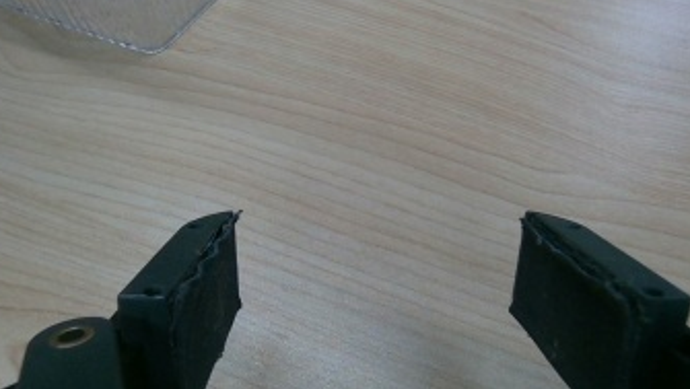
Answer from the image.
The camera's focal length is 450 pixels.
Q1. How far is the spot at pixel <647, 159> away from the spot at pixel <52, 7> (metres)? Digits only.
A1. 0.256

Q2. i need the depth for the spot at pixel <483, 385>
(in metres) Digits only.
A2. 0.123

Q3. What distance is the spot at pixel <248, 180> from the camera at (metres)? Digits only.
A3. 0.161

Q4. Is it the spot at pixel <600, 219> or the spot at pixel <174, 340> that's closer to the camera?
A4. spot at pixel <174, 340>

Q5. Depth check: is the spot at pixel <42, 264> in front of the spot at pixel <52, 7> from the camera's point of view? Answer yes or no.
A5. yes

Q6. i need the depth for the spot at pixel <647, 159>
(in metres) Digits only.
A6. 0.175

